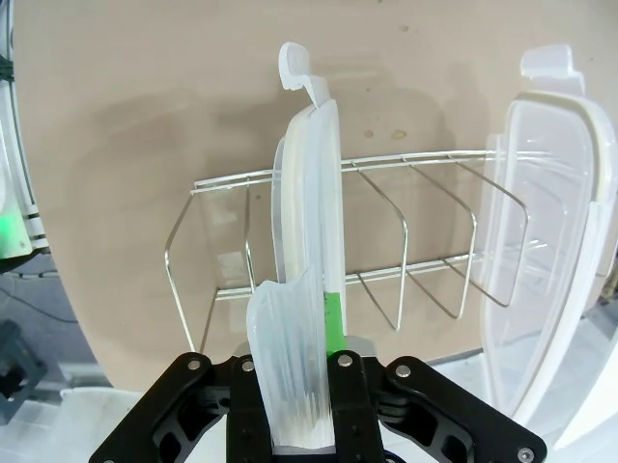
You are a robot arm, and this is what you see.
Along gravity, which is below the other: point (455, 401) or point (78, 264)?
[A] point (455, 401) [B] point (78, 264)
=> B
